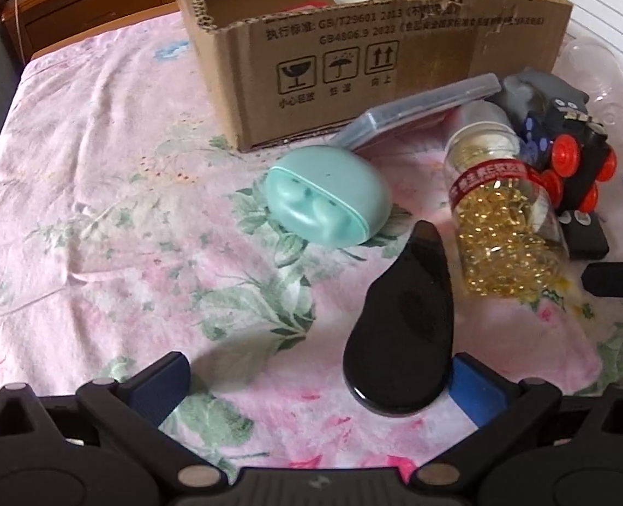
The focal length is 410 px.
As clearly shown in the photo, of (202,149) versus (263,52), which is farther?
(202,149)

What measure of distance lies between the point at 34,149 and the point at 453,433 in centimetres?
30.6

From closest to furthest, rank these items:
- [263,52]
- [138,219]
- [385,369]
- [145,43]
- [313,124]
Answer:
1. [385,369]
2. [263,52]
3. [138,219]
4. [313,124]
5. [145,43]

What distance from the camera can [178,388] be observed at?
13.4 cm

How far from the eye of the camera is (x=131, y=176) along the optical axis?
20.9 cm

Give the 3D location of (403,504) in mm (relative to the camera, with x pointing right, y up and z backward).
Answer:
(13, -36, -49)

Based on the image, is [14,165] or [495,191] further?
[14,165]

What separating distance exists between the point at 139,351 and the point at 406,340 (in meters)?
0.11

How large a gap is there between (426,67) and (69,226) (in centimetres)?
22.0

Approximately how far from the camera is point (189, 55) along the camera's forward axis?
0.29 m

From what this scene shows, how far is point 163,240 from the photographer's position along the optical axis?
18.7 centimetres

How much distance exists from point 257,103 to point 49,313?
145mm

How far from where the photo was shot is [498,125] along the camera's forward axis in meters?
0.17

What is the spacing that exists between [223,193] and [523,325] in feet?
0.51

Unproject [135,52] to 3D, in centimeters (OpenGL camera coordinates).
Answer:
(-15.4, 17.5, -29.9)

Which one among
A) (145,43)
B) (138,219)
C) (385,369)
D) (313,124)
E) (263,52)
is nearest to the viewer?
(385,369)

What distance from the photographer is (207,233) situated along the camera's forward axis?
0.19 meters

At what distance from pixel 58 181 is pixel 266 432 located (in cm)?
19.2

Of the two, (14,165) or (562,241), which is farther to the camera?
(14,165)

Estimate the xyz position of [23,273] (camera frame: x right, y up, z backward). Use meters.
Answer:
(-0.154, -0.010, -0.177)

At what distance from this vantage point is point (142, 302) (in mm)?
169

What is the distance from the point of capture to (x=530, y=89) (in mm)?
188

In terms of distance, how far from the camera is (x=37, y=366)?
0.15 m
